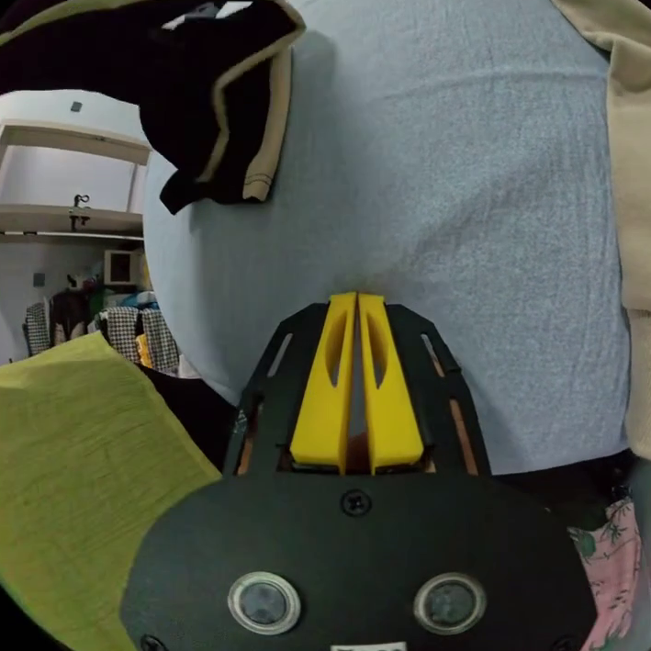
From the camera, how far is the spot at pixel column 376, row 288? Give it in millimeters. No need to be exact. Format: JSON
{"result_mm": 141}
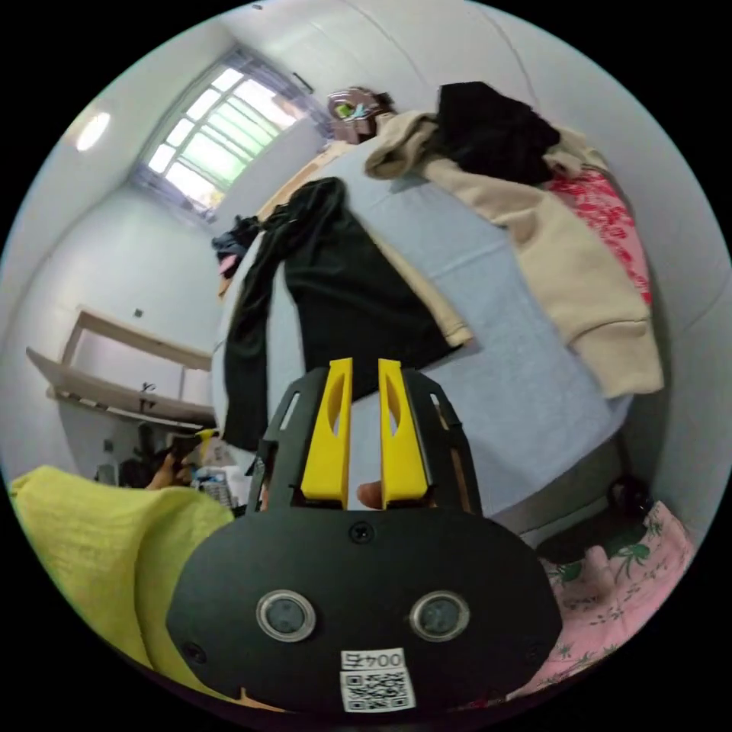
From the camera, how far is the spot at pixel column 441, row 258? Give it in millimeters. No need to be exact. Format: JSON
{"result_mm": 227}
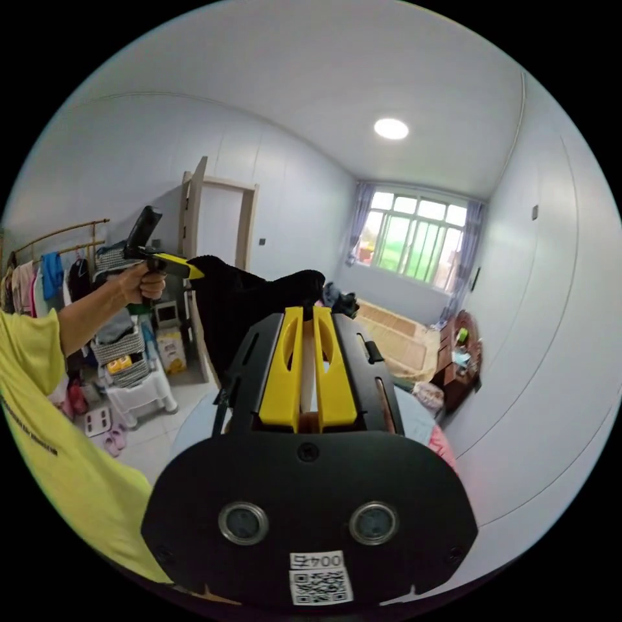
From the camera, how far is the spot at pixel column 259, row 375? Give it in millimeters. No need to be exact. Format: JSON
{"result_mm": 73}
